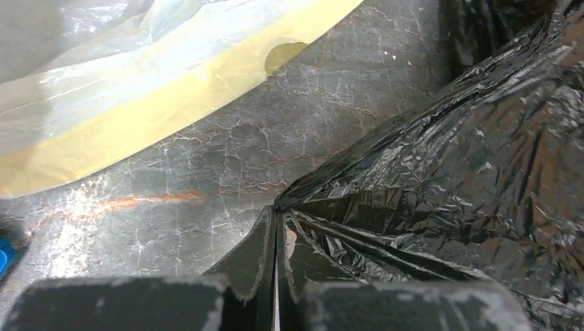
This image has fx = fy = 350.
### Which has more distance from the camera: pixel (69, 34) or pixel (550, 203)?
pixel (550, 203)

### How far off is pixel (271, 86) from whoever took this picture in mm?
212

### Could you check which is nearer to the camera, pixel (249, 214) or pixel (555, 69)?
pixel (249, 214)

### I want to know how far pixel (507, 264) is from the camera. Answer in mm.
242

